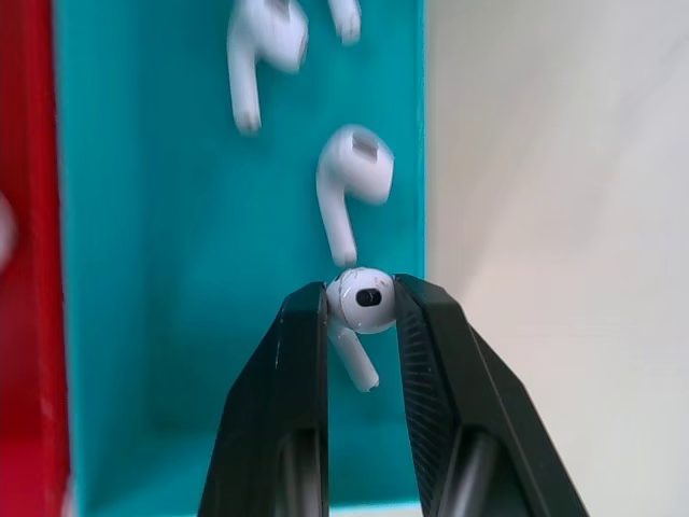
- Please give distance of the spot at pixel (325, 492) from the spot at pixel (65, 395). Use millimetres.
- Around 60 millimetres
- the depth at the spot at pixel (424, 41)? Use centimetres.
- Around 12.2 centimetres
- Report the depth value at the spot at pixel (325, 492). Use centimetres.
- Around 6.0 centimetres
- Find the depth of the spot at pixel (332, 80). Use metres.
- Around 0.118 metres
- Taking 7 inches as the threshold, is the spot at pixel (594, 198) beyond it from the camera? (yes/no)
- No
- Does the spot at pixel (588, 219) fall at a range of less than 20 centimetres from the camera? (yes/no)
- Yes
